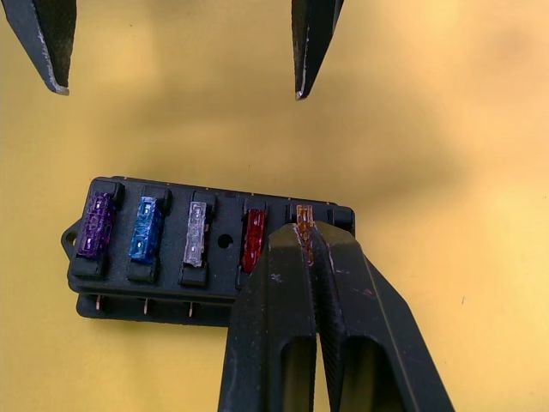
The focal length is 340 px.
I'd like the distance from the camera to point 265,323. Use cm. 6.0 centimetres
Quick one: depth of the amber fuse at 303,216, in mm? 104 millimetres
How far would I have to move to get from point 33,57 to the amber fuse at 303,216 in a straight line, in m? 0.096 metres
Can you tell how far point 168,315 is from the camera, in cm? 11.7 centimetres
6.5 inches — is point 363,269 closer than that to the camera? Yep
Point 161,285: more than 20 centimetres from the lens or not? Nope
